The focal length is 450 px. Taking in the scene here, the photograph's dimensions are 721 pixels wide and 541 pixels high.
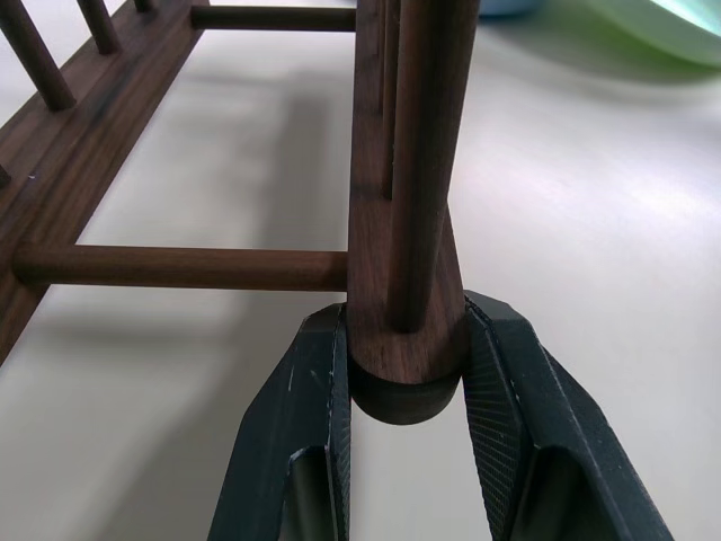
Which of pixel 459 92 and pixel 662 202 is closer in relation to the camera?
pixel 459 92

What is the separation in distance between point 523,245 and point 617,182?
0.244 feet

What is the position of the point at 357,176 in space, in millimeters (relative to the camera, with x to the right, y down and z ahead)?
(-1, -25, 113)

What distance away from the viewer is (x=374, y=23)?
0.533 feet

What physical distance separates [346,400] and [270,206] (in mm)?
122

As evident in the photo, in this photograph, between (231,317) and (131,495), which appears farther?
(231,317)

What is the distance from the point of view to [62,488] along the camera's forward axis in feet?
0.362

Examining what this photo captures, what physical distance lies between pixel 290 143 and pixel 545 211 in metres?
0.120

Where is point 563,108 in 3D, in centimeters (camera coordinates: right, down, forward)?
(11.6, -9.5, 25.4)

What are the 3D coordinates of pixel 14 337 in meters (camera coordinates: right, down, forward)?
(-0.091, 0.017, 0.115)

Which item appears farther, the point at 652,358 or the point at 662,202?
the point at 662,202

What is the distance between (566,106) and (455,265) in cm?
21.1

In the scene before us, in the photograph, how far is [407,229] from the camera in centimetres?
7.0

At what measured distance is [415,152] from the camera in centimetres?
6.2

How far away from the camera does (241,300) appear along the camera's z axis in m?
0.150

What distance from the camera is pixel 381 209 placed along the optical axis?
10.5cm

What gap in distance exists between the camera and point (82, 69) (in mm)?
159

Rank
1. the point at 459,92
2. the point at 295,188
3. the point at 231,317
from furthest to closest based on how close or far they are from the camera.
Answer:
the point at 295,188, the point at 231,317, the point at 459,92

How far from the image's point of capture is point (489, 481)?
7.3 cm

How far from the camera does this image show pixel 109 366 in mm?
130

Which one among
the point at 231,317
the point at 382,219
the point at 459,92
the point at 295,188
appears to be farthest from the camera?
the point at 295,188

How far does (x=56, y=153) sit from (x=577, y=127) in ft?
0.791

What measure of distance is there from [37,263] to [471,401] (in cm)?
11.4
